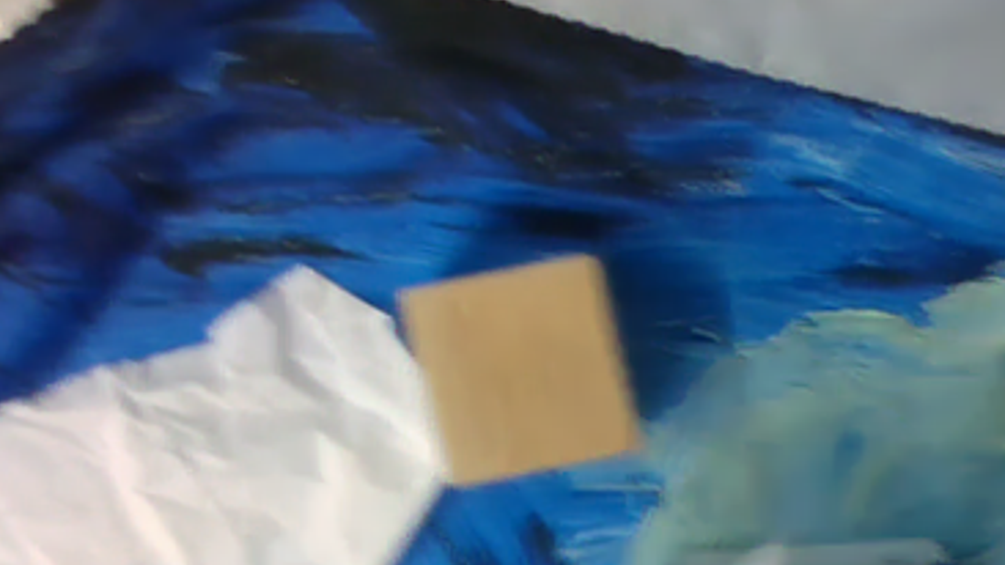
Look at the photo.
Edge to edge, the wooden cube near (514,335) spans 5.7 cm.
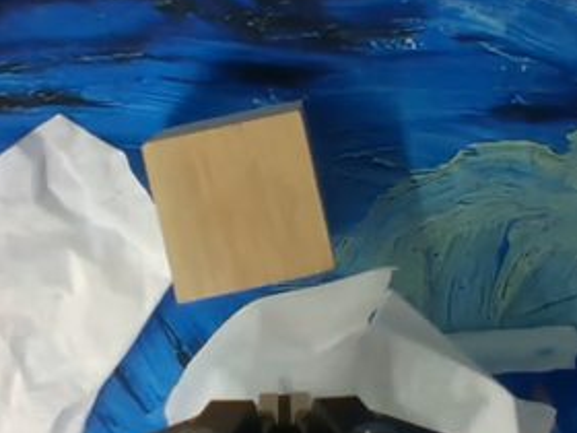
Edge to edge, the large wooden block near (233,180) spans 5.7 cm.
